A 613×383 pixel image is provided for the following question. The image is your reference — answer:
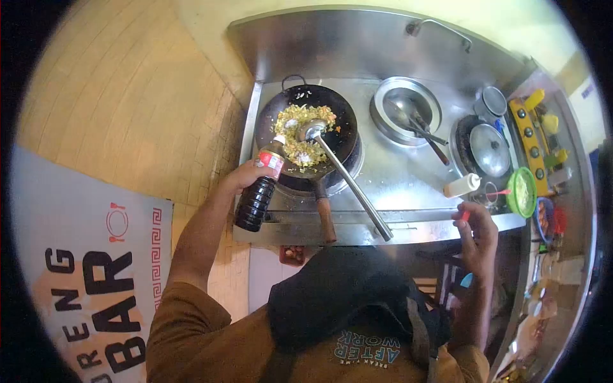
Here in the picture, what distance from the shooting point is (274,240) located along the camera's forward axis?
4.406 ft

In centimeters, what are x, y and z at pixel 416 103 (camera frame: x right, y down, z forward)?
(44.7, -36.6, 69.3)

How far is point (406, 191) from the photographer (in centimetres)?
68.0

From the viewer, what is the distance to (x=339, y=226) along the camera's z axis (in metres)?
0.656

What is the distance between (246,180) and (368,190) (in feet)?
1.441

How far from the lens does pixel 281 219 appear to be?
74.3cm

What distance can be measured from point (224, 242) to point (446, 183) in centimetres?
112.8

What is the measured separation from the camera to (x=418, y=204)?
2.198 ft

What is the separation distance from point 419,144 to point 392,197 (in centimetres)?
26.6

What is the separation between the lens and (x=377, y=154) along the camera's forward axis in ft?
2.399

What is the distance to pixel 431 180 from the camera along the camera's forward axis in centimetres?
67.8

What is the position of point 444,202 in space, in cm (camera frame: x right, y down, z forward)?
(53.0, 5.2, 65.6)

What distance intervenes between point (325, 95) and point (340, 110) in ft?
0.282

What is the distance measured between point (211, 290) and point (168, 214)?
475 millimetres

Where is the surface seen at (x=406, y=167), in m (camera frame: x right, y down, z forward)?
(0.372, -0.086, 0.704)

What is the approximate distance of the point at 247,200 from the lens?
474mm

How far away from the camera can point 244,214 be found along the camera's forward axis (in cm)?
47.1
